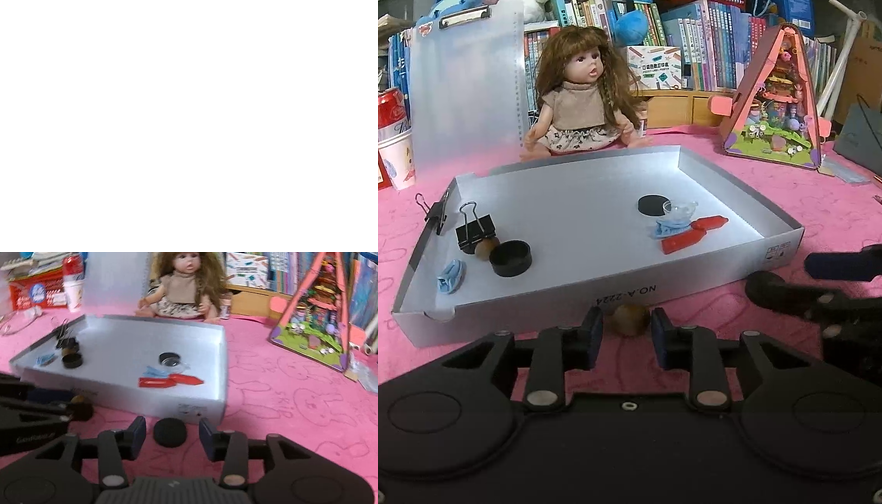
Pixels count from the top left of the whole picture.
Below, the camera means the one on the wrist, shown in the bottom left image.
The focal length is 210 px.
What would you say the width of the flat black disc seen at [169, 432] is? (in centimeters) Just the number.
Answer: 3.3
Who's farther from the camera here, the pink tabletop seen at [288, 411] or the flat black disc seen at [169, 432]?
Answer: pink tabletop
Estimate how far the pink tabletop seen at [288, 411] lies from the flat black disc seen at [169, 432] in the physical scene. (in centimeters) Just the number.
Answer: 15.2
